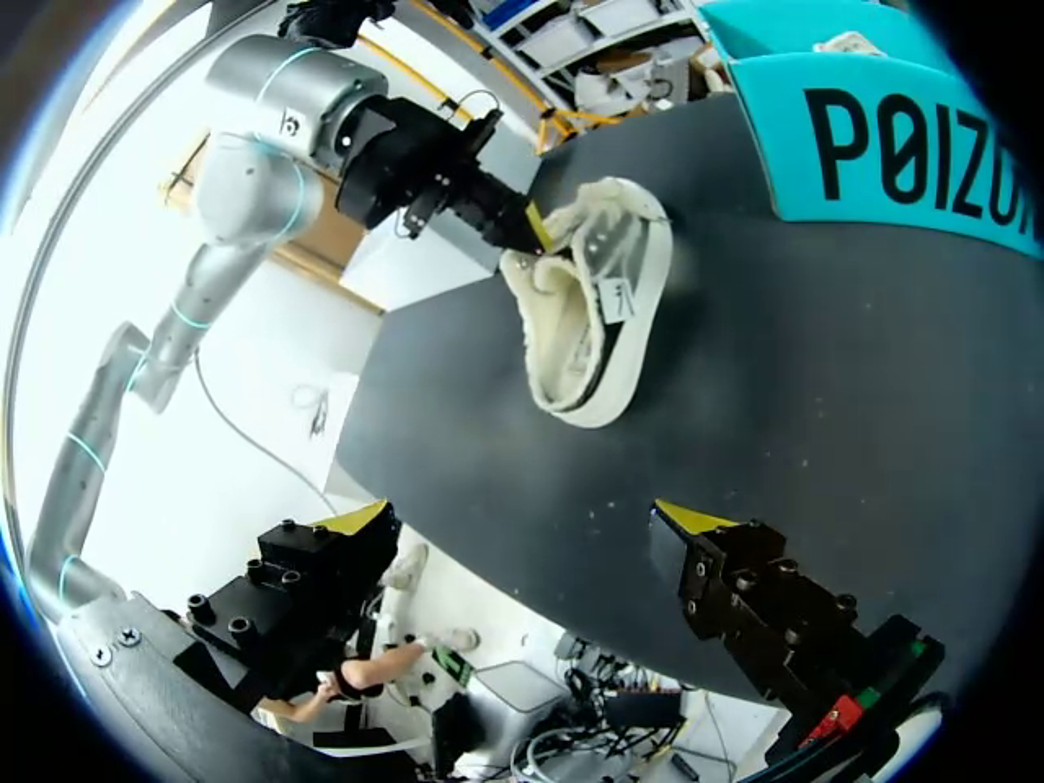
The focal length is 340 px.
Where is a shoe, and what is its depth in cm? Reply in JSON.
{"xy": [589, 294], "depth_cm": 23.2}
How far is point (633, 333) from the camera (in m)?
0.250
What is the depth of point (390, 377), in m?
0.601
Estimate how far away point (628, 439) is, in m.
0.256
